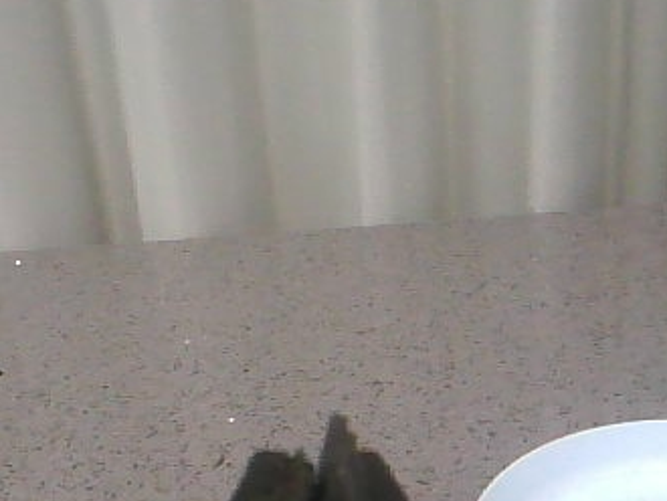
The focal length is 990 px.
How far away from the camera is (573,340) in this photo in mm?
567

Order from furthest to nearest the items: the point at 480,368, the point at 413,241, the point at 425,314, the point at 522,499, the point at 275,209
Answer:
the point at 275,209 > the point at 413,241 > the point at 425,314 > the point at 480,368 > the point at 522,499

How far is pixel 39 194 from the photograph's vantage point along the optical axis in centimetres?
79.0

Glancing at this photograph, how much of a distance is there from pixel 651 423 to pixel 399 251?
0.997 feet

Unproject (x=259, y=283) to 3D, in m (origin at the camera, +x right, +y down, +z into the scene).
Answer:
(-0.052, 0.023, 0.692)

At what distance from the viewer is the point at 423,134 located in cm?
76.5

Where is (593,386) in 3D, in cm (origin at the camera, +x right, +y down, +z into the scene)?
(13.6, 7.1, 51.8)

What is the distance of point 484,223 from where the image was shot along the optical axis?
0.76 meters

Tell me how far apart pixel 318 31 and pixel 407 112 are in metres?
0.09

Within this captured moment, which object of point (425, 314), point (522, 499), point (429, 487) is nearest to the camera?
point (522, 499)

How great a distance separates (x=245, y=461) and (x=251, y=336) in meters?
0.14

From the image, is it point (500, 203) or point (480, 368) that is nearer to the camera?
point (480, 368)

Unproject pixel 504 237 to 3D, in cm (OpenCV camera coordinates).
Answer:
(12.5, -0.9, 72.9)

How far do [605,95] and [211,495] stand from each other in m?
0.46

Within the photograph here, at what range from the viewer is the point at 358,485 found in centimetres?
10.7

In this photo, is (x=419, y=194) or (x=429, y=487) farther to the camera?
(x=419, y=194)

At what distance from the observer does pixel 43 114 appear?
0.77 m

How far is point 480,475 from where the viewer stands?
454mm

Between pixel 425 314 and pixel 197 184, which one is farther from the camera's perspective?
pixel 197 184

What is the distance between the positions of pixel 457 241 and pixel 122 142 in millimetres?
277

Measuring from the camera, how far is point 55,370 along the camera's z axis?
59.5 cm

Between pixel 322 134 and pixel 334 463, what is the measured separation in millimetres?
661

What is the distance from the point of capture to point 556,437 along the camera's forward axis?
1.569 ft
